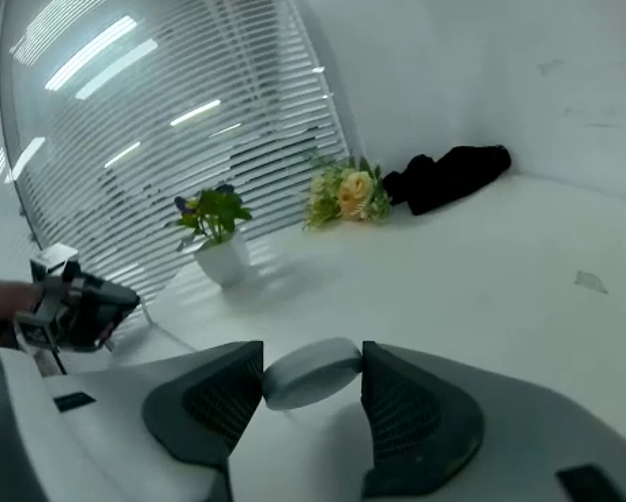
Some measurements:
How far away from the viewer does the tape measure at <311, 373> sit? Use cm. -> The camera is 8.1 centimetres from the tape measure at <311, 373>.
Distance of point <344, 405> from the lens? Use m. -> That's 0.111 metres.
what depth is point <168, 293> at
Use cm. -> 36.3 centimetres or so.
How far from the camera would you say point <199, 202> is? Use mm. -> 249 millimetres, roughly.
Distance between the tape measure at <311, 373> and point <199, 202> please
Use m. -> approx 0.253 metres
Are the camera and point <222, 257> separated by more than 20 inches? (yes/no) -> No.
